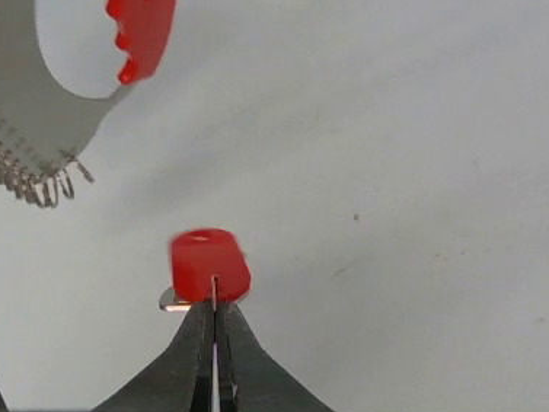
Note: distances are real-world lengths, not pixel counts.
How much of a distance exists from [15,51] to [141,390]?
0.096m

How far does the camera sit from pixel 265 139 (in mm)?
374

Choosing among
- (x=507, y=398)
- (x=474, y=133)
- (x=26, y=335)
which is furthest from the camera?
(x=474, y=133)

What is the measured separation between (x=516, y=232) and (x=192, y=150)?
215 millimetres

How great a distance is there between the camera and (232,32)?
385mm

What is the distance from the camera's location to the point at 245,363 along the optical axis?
9.7cm

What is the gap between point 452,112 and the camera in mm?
392

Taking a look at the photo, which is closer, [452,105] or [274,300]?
[274,300]

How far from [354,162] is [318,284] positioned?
0.083 metres

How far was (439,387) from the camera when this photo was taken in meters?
0.357

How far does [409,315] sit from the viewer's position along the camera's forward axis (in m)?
0.364

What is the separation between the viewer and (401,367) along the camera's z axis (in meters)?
0.357

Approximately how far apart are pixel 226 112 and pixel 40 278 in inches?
6.26

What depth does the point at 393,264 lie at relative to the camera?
14.51 inches

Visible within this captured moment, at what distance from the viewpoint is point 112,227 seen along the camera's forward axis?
1.155 feet

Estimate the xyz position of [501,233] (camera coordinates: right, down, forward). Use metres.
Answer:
(0.146, 0.018, 0.381)

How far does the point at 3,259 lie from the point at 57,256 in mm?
34

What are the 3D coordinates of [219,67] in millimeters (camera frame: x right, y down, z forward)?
(-37, -90, 379)

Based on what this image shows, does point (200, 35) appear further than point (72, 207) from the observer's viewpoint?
Yes

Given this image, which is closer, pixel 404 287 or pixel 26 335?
pixel 26 335

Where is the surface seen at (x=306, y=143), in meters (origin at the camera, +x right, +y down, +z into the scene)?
(0.020, -0.040, 0.377)

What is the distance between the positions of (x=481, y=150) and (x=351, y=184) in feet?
0.294

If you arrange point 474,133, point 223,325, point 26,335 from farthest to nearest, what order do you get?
point 474,133
point 26,335
point 223,325
